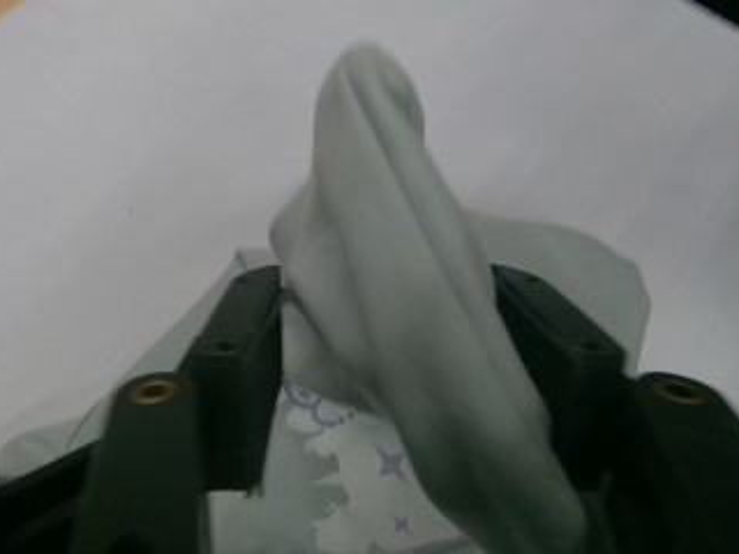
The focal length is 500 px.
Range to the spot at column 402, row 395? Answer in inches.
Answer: The depth is 3.3 in.
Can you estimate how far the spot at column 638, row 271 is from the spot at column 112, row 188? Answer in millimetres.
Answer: Looks like 276 mm.
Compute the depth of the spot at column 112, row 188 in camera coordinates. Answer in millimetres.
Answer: Approximately 252 mm.
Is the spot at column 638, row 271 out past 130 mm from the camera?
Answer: Yes.
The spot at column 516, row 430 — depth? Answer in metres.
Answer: That's 0.077 m.
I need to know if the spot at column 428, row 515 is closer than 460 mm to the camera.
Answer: Yes.
